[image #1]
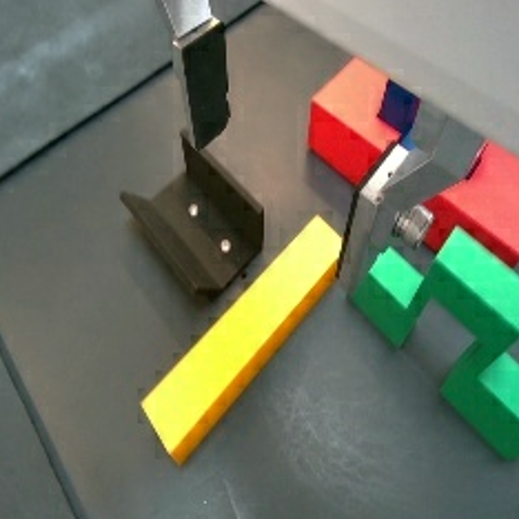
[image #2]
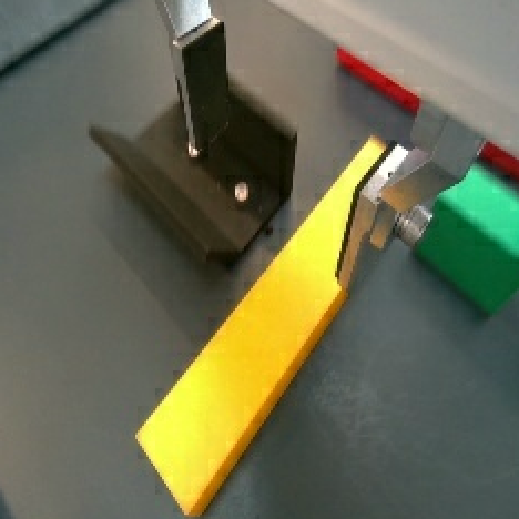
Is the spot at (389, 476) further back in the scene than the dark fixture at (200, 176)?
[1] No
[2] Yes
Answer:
1
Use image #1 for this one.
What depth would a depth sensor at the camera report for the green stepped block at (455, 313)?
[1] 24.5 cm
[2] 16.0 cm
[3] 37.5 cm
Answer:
1
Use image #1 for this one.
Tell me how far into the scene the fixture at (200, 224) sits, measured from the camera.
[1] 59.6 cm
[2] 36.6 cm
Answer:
2
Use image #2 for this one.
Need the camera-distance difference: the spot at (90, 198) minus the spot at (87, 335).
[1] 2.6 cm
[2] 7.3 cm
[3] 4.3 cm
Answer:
3
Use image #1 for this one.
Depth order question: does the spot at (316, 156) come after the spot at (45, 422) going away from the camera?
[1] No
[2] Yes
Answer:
2
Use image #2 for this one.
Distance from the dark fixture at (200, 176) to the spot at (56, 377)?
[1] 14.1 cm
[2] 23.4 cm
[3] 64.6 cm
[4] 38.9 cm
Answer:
1
